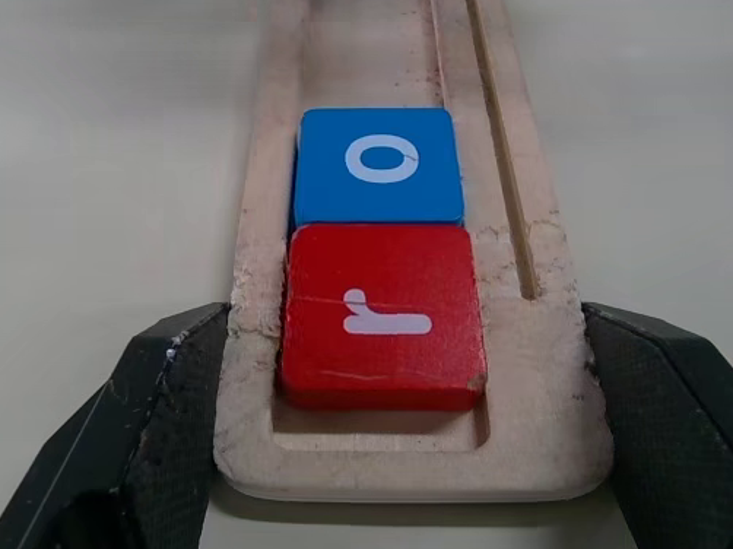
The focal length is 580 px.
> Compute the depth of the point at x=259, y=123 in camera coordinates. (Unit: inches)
4.9in
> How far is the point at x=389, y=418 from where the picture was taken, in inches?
3.4in
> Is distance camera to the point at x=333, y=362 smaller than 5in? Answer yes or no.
yes
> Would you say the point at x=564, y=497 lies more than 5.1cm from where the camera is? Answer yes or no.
yes
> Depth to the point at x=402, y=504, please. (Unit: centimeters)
8.5cm
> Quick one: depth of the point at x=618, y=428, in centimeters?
8.6cm
